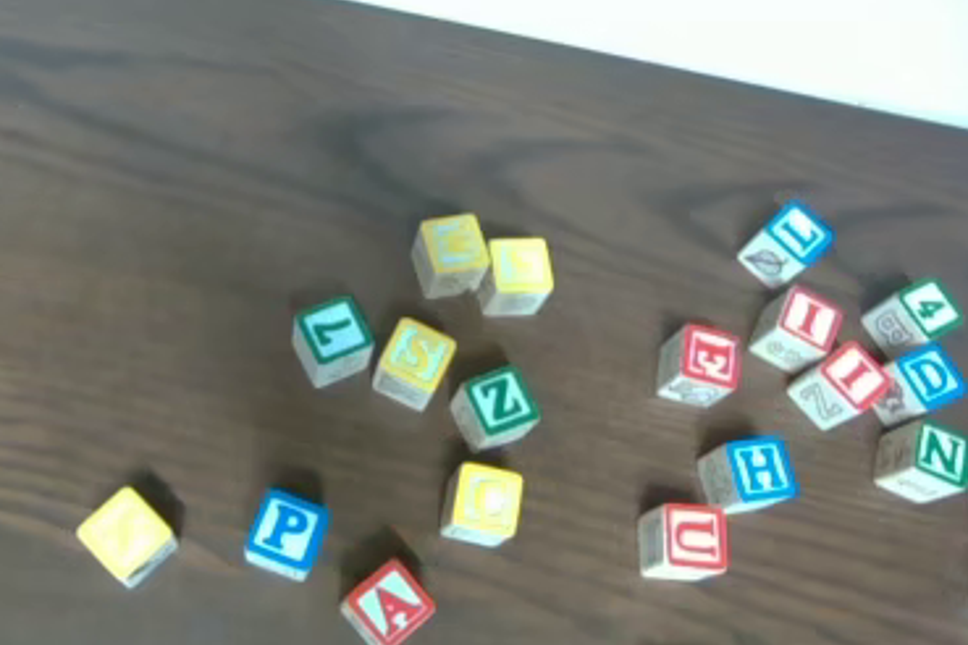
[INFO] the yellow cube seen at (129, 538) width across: 3.4 cm
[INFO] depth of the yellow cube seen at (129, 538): 36.8 cm
